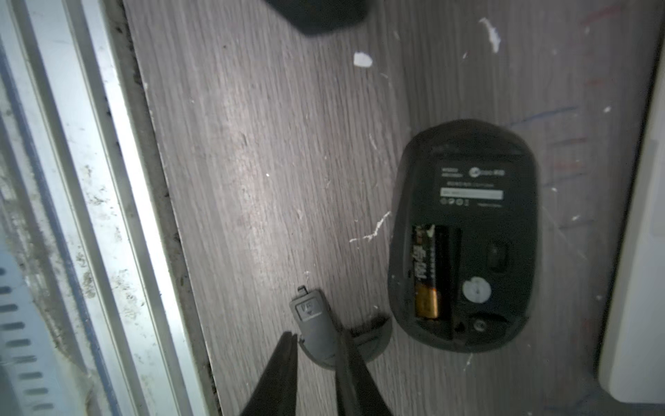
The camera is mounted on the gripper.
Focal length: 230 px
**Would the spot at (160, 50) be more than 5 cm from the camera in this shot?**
yes

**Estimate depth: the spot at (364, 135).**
12.0 cm

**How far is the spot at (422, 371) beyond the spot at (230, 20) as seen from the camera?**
2.4 cm

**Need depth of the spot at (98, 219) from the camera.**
13.4 cm

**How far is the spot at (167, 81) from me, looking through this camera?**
12.1 cm

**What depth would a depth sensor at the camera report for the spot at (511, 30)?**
10.9 cm

